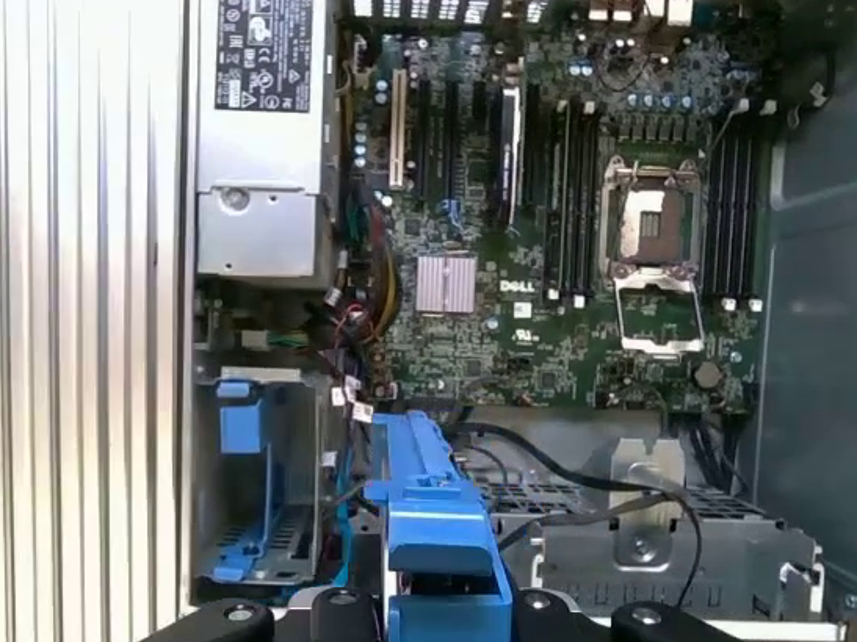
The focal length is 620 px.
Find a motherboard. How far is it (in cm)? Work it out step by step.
Pixel: (572, 190)
Edges: (560, 27), (560, 406)
Size in the image = 406 - 27 = 379 px
Actual size ~ 29.2 cm
Distance = focal length * actual size / size in the image = 620 * 29.2 / 379 = 47.8 cm
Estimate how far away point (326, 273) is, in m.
0.408
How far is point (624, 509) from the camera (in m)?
0.369
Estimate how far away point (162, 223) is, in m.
0.510
